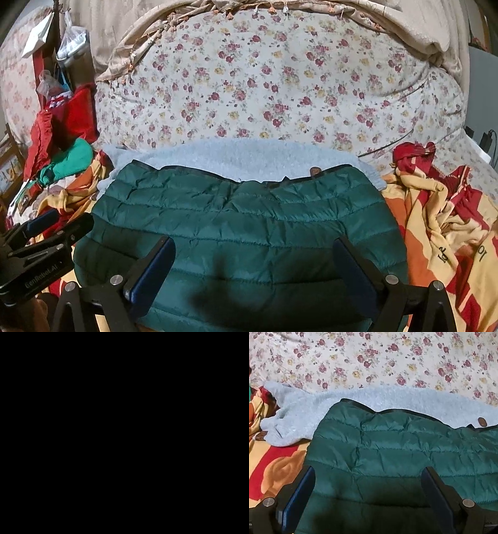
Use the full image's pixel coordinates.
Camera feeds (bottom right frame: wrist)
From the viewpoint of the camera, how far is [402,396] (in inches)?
18.07

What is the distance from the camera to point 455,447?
221 millimetres

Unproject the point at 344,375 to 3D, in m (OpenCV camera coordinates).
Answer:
(-0.089, -0.181, 0.504)

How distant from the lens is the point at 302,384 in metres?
0.52

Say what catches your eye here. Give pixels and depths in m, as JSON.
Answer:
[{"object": "dark green quilted puffer jacket", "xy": [413, 456], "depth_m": 0.210}, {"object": "pale grey fleece garment", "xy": [320, 409], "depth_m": 0.427}]

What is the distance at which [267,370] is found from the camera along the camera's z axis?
52.5 centimetres

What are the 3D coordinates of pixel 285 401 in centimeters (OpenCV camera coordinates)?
(-26.6, -9.5, 46.0)

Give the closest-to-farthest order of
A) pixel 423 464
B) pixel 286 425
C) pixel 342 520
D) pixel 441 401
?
pixel 342 520 → pixel 423 464 → pixel 286 425 → pixel 441 401

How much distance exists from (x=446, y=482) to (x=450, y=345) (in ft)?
1.53

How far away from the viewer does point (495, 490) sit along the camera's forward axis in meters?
0.16

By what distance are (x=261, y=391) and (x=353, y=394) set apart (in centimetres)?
30.6

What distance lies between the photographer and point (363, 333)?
1.576 ft

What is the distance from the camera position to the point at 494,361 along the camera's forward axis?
465 millimetres

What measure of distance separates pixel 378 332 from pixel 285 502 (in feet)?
1.74

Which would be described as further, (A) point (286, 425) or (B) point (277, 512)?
(A) point (286, 425)

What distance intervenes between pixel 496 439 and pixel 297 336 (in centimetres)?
69.2

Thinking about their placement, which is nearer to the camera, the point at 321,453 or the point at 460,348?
the point at 321,453

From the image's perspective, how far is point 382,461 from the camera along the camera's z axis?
0.21 m
